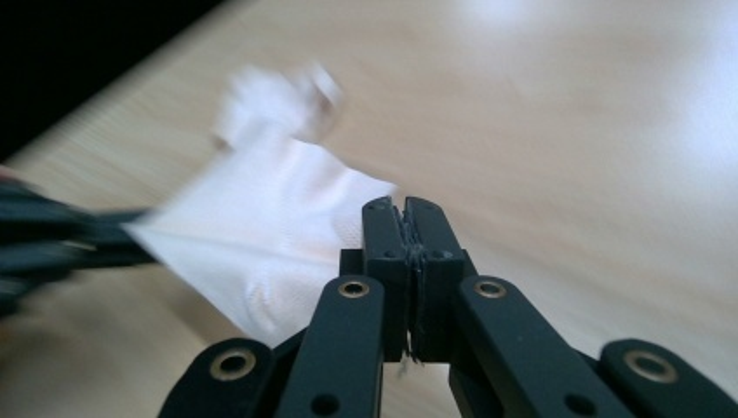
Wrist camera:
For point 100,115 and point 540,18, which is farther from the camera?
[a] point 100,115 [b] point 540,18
[a] point 100,115

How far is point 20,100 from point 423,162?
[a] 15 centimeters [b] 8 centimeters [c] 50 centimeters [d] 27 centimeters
[c] 50 centimeters

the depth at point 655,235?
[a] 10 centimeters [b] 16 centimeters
[b] 16 centimeters

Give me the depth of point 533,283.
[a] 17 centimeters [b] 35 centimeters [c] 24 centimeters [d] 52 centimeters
[a] 17 centimeters

